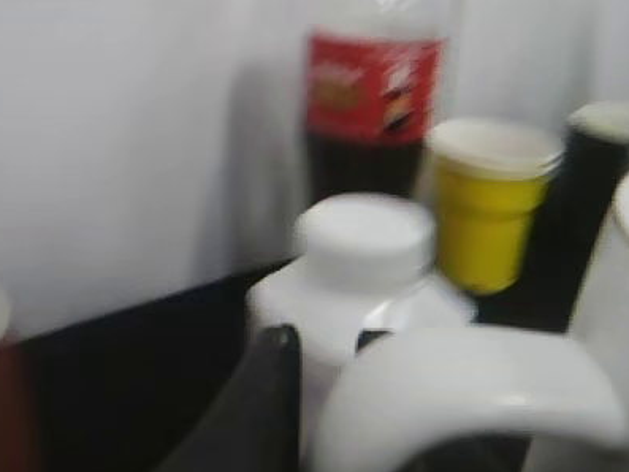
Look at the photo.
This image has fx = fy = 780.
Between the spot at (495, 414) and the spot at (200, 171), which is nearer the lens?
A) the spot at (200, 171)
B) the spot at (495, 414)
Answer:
B
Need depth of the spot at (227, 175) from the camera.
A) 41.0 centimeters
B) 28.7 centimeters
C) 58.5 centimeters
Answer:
A
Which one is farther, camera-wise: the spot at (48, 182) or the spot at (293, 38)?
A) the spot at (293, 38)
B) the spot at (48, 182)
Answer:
A
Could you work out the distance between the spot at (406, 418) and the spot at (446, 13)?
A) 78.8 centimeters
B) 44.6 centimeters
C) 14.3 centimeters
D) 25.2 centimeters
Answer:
B
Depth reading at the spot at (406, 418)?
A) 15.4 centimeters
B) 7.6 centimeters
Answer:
B
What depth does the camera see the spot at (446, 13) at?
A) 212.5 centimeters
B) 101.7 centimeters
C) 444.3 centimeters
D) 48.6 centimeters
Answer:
D
